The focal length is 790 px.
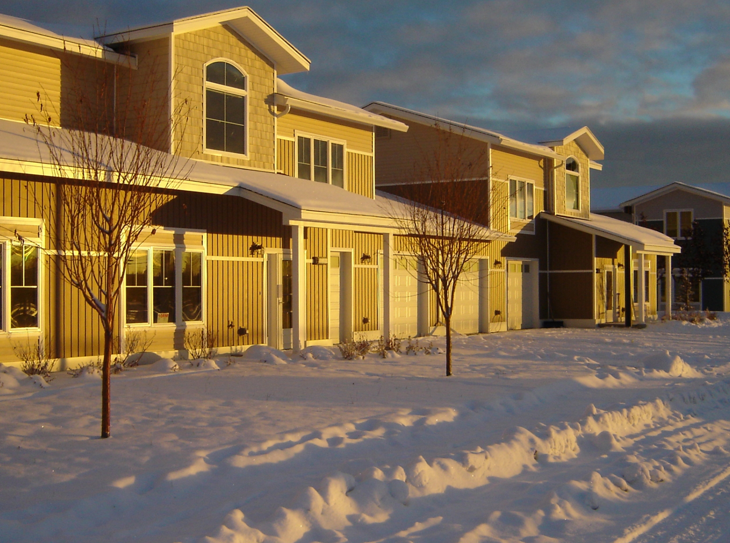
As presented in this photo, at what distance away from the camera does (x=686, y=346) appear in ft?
69.5

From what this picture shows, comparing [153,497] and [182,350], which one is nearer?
[153,497]

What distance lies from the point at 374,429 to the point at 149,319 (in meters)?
7.46

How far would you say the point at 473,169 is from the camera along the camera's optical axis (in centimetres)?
2505

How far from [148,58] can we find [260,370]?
746 cm

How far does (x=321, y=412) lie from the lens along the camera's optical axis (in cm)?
958

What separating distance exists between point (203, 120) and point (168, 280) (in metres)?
3.73

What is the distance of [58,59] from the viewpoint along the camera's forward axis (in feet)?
51.8

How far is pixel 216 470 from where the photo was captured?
707 cm

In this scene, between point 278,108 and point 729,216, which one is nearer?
point 278,108

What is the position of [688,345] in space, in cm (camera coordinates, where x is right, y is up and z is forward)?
(862, -198, 2132)

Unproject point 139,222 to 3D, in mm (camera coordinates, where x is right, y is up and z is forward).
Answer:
(-3766, 824, 13198)

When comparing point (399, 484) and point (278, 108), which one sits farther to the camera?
point (278, 108)

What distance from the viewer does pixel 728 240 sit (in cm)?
4287

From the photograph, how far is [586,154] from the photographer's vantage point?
105 feet

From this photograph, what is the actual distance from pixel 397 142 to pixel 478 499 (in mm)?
20638

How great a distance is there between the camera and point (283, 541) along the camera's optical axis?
222 inches

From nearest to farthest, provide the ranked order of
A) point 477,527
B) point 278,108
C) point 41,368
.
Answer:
1. point 477,527
2. point 41,368
3. point 278,108

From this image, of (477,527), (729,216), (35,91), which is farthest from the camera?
(729,216)

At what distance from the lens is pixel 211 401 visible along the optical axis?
10138 millimetres

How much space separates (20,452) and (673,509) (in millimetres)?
5874

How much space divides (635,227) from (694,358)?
16.9 meters

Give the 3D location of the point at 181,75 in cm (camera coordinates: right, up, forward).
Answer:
(-382, 407, 1639)
